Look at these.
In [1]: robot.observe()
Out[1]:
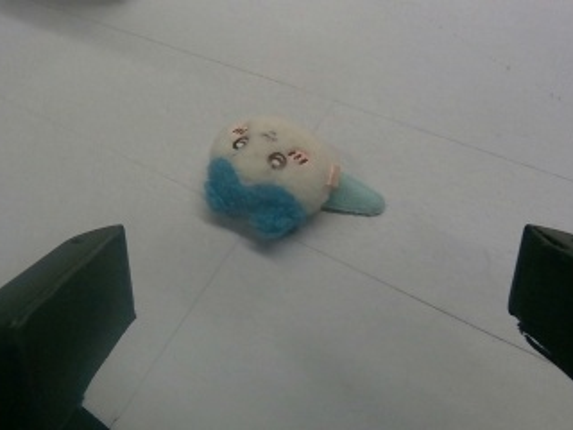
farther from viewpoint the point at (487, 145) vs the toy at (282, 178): point at (487, 145)
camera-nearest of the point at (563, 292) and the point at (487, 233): point at (563, 292)
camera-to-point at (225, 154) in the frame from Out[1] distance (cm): 18.3
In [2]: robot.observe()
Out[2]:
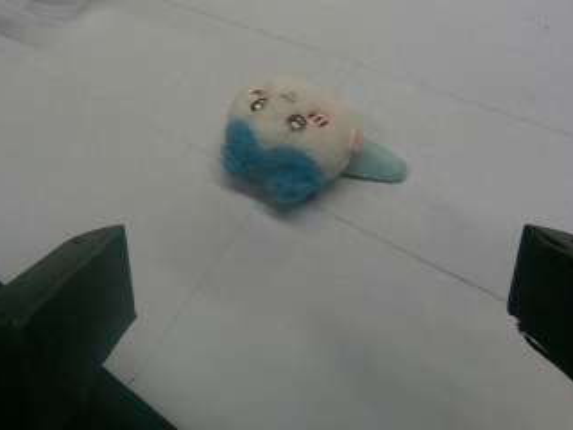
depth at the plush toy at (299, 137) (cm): 16.7
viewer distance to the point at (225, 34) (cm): 24.8
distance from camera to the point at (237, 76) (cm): 23.0
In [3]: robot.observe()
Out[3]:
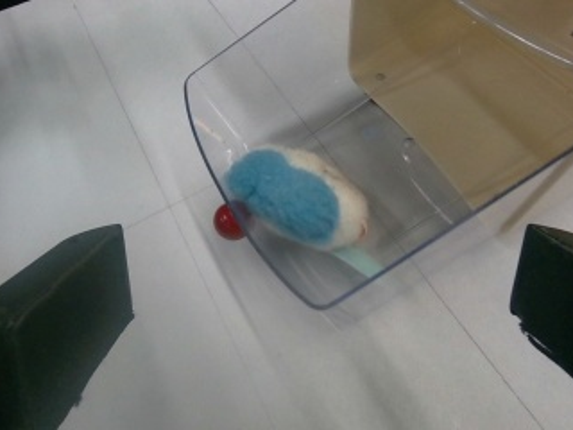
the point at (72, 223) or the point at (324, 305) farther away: point at (72, 223)
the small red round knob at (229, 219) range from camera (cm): 16.4
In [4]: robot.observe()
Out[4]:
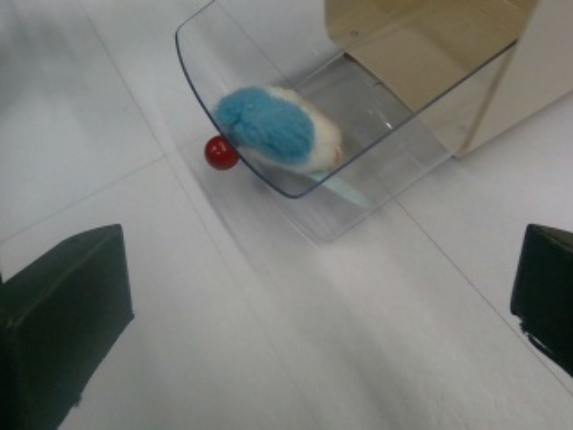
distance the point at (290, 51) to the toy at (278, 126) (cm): 12.2
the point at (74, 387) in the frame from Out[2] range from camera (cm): 6.8
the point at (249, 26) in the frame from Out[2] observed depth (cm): 24.9
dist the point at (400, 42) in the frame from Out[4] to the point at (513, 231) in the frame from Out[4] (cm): 12.8
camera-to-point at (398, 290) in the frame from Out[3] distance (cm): 17.9
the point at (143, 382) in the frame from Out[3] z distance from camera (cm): 17.2
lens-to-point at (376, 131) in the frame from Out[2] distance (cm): 20.1
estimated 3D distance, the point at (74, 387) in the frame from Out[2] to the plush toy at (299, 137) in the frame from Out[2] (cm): 12.5
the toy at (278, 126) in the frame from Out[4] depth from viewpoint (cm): 17.0
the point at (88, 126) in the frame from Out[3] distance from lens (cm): 24.7
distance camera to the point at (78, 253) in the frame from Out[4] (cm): 7.4
